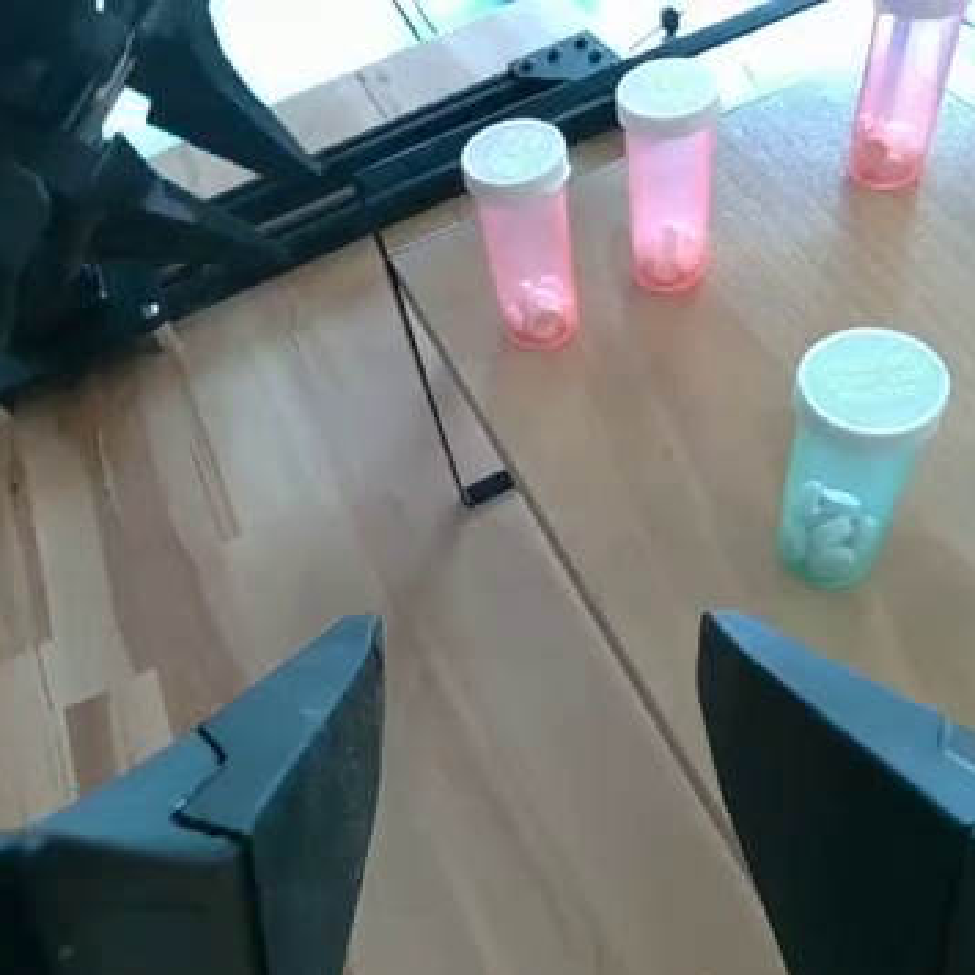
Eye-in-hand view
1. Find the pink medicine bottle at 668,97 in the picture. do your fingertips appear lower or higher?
lower
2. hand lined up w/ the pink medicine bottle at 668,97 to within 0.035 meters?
no
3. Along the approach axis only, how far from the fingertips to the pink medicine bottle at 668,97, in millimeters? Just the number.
152
